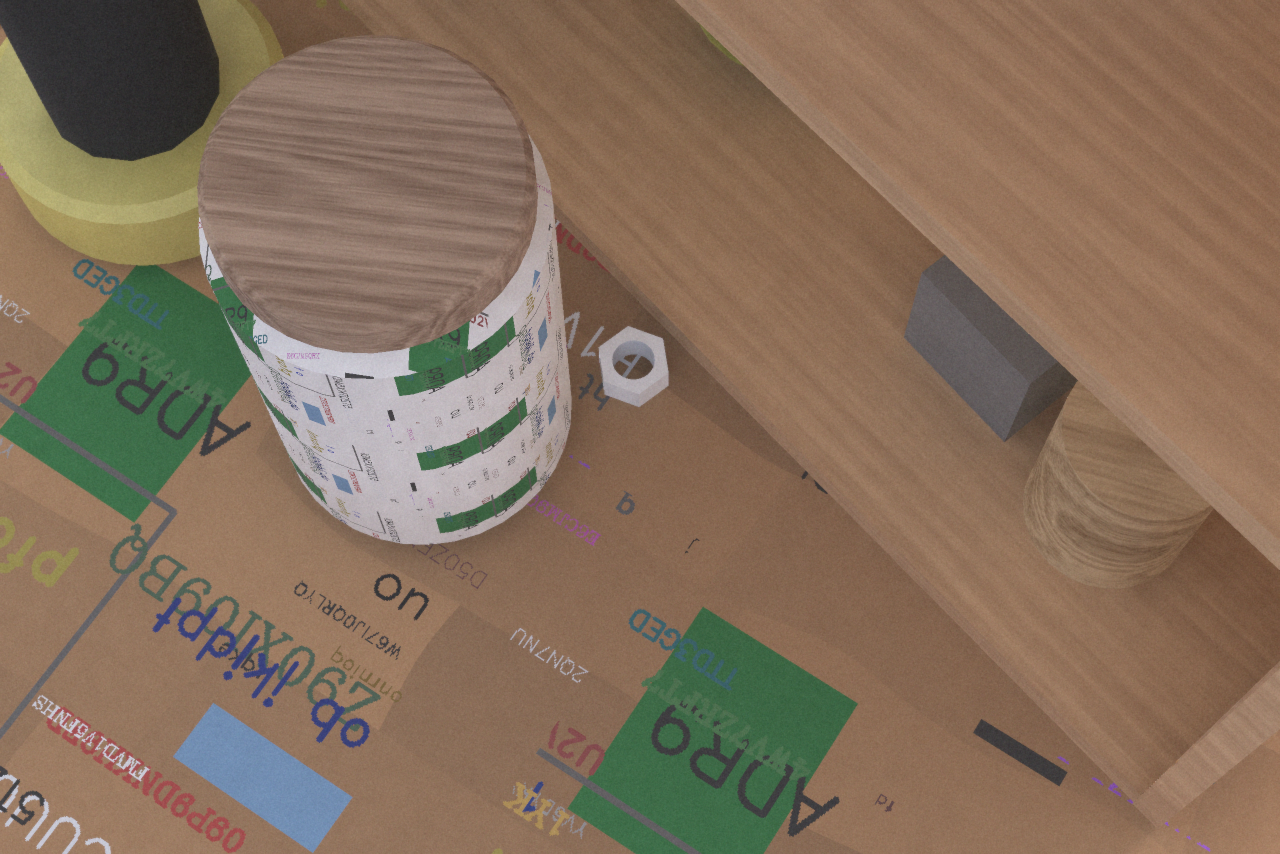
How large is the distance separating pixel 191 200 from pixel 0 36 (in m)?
0.112

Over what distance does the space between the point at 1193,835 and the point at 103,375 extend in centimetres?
34.1

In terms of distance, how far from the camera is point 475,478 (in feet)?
1.789

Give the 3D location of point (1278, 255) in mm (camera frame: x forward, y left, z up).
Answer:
(416, -130, 35)

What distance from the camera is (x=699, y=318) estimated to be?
0.606m

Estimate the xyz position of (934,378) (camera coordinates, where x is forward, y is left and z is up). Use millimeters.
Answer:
(598, -87, 14)

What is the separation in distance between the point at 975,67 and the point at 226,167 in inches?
6.75

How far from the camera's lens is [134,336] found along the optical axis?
615 mm

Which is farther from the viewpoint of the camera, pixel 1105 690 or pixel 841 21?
pixel 1105 690

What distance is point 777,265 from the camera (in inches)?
24.09

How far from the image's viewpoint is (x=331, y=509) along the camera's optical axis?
58.0 centimetres

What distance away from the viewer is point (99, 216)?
0.594 m

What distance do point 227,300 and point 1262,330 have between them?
0.762ft

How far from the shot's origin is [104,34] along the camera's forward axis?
539 mm

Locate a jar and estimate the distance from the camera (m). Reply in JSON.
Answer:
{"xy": [392, 283], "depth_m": 0.458}

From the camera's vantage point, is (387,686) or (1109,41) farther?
(387,686)

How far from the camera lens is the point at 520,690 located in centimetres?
57.3

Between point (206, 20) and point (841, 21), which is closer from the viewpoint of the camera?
point (841, 21)
